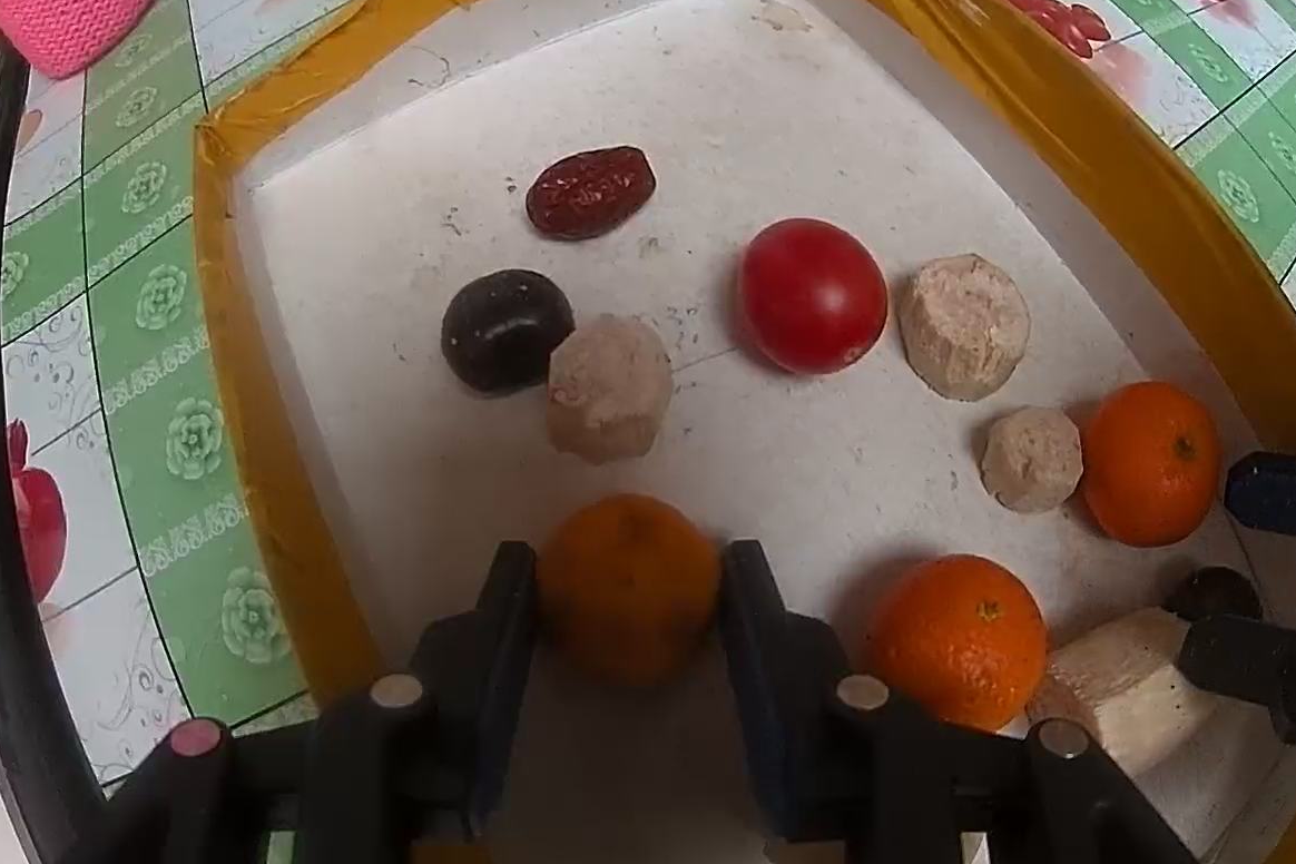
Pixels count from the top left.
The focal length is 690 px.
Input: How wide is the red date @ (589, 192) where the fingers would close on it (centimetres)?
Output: 2.0 centimetres
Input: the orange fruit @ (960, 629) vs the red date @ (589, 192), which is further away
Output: the red date
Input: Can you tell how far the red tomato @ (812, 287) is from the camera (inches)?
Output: 4.9 inches
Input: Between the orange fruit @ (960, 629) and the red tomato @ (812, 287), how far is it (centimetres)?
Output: 6.7 centimetres
